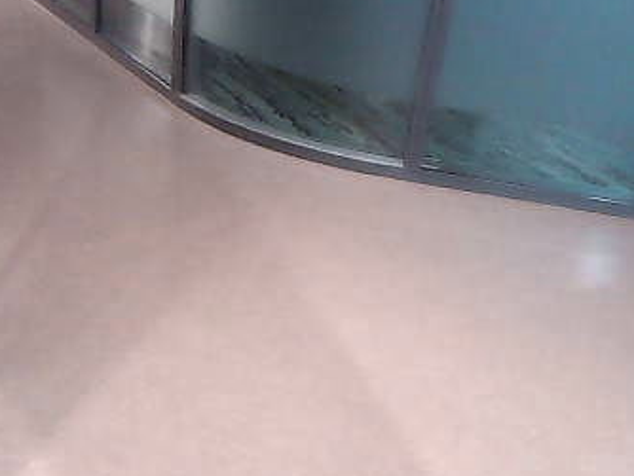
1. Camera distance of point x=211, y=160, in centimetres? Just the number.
252
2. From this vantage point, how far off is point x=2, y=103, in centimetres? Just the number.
269
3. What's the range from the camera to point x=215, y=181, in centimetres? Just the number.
240
